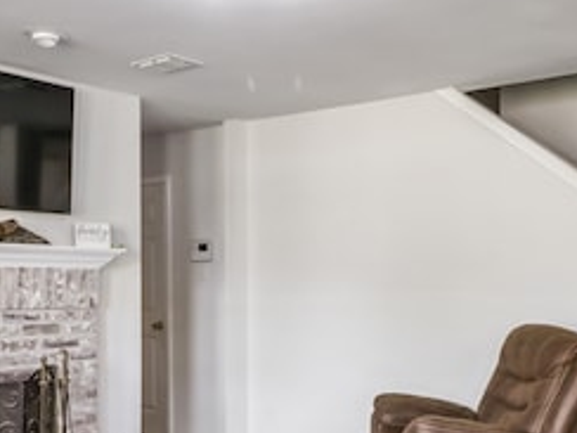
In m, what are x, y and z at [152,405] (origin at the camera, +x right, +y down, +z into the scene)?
(-1.04, 1.46, 6.32)

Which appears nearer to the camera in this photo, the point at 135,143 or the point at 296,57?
the point at 296,57

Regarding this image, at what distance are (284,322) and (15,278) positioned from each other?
1860 millimetres

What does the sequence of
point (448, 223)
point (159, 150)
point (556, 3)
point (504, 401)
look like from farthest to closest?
point (159, 150)
point (448, 223)
point (504, 401)
point (556, 3)

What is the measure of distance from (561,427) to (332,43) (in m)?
2.02

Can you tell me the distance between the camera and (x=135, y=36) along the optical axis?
12.6 feet

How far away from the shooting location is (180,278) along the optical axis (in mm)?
6086

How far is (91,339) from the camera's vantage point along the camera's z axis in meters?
4.59

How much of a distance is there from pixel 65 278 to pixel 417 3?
2.38 metres

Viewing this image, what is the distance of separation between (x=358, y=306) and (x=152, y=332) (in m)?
1.88

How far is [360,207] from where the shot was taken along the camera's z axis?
518cm

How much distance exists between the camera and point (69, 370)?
4.48m

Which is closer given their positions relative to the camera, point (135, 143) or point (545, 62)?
point (545, 62)

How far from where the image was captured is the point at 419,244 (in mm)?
4906

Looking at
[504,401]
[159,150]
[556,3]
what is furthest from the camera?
[159,150]

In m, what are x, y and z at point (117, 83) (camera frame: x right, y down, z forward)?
(-0.93, -0.72, 4.72)

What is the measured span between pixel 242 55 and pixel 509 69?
4.52 ft

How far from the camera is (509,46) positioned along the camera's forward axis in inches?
153

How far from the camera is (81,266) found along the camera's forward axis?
180 inches

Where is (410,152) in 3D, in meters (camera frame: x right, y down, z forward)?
(0.73, -0.37, 4.96)

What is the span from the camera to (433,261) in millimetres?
4838

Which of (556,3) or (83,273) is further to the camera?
(83,273)

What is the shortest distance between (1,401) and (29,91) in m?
1.57
